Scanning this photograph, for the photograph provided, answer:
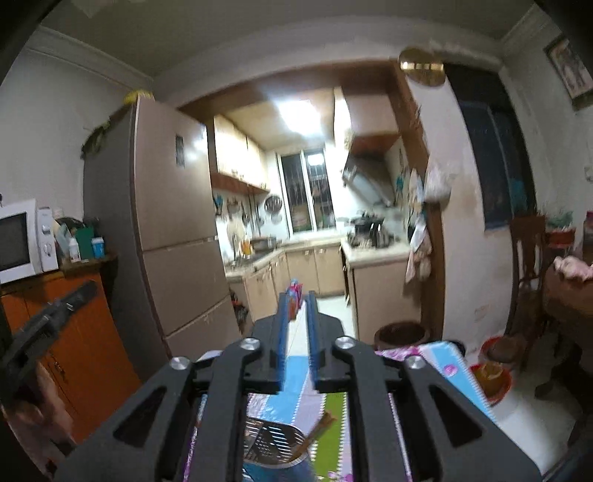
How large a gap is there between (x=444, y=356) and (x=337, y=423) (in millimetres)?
328

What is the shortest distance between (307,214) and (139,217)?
3.00 meters

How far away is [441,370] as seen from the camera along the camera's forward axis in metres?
0.40

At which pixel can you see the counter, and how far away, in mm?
[334,408], 388 mm

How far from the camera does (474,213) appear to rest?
1.12 meters

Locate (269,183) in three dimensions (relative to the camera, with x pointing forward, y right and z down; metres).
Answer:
(3.477, -0.450, -0.969)

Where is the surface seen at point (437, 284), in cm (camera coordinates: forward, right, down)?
(124.8, 89.4, 25.4)

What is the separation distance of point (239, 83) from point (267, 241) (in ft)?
6.82

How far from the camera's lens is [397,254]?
1.51 meters

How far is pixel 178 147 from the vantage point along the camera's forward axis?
951 millimetres

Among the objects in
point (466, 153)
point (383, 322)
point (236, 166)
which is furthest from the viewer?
point (236, 166)

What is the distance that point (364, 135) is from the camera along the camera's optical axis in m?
1.46

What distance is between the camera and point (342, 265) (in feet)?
9.75

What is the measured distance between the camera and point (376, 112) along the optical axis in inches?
55.28

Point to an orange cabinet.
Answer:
(85, 326)

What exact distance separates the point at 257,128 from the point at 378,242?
6.488ft

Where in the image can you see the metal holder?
(272, 443)

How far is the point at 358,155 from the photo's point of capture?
202.3 cm

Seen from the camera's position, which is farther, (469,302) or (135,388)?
(469,302)

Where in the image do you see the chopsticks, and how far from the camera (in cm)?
(320, 427), 17.1 cm

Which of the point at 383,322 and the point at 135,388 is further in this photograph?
the point at 383,322
